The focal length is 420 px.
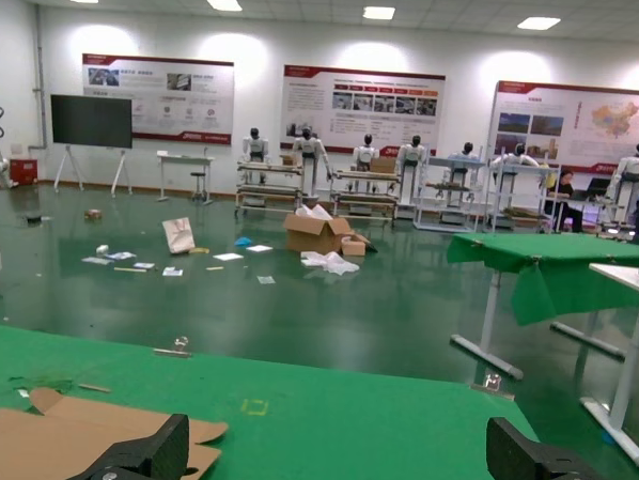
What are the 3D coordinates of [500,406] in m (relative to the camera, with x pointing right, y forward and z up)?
(0.304, 0.698, -0.280)

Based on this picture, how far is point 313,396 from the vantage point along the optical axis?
69.4 centimetres

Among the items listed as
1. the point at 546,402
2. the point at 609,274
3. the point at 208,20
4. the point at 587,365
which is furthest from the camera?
the point at 208,20

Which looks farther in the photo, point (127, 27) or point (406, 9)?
point (127, 27)

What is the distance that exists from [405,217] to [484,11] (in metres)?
3.111

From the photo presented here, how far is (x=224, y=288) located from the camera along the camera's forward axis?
3452 millimetres

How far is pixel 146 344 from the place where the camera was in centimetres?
245.5

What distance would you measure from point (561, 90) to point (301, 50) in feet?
13.687

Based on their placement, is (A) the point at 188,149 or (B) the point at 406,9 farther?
(A) the point at 188,149

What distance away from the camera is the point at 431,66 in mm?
6784

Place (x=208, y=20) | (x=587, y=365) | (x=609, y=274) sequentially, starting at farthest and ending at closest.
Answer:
(x=208, y=20) > (x=587, y=365) > (x=609, y=274)

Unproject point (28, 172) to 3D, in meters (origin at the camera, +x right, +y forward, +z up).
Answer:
(-5.363, 7.575, 1.240)

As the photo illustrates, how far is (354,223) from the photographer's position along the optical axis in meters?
6.127

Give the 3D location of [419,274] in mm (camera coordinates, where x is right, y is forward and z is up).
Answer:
(972, 4093, -335)

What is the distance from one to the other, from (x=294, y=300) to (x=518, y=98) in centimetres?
550.0

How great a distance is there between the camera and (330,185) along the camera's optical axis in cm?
651.6

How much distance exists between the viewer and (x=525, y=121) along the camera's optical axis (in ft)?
22.162

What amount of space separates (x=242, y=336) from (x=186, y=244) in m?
1.980

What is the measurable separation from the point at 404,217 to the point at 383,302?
3.417m

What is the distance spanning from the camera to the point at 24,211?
18.165ft

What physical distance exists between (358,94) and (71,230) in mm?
4733

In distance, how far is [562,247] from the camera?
6.929ft

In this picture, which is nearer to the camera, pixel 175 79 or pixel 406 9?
pixel 406 9
